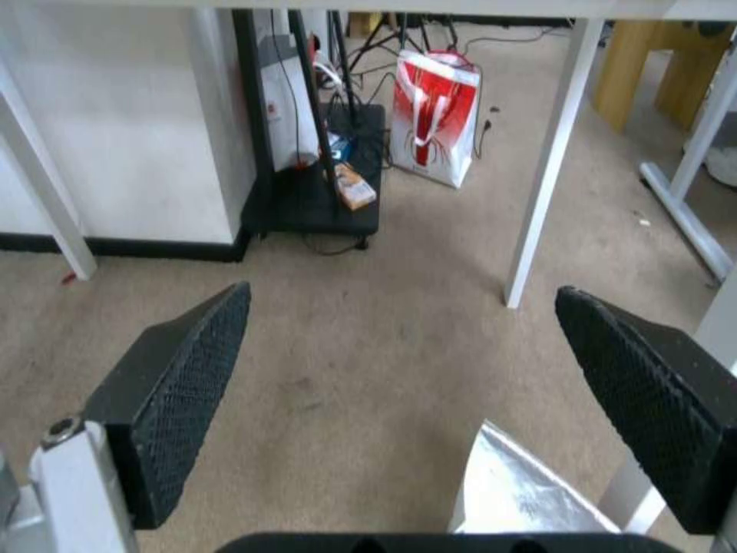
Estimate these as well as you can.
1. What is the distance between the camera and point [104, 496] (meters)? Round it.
0.06 meters
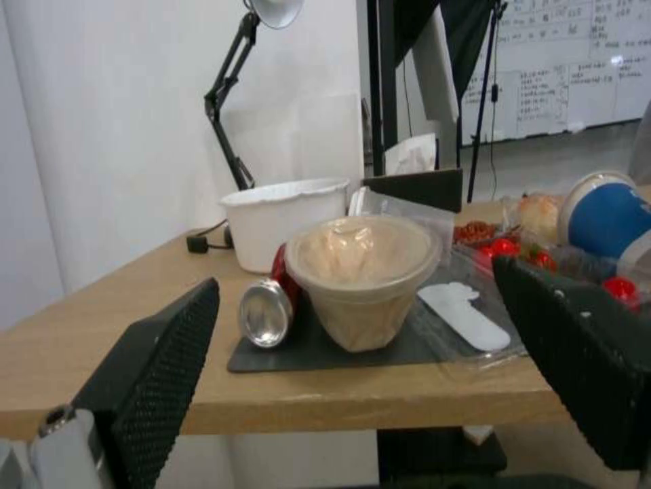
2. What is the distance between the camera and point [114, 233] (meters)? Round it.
0.92 meters
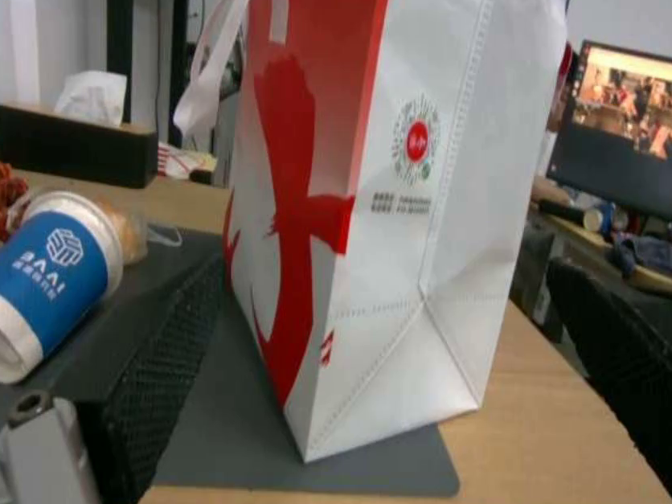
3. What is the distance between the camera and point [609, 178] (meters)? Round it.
1.17 meters
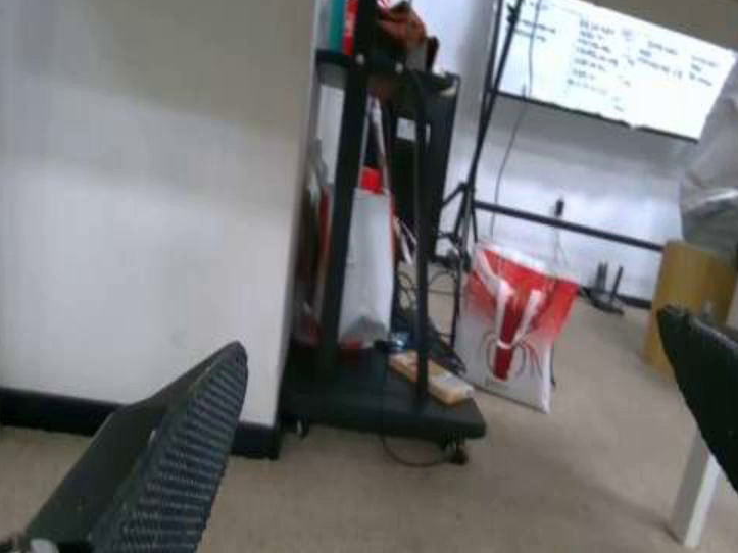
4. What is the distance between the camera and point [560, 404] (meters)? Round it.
1.41 meters
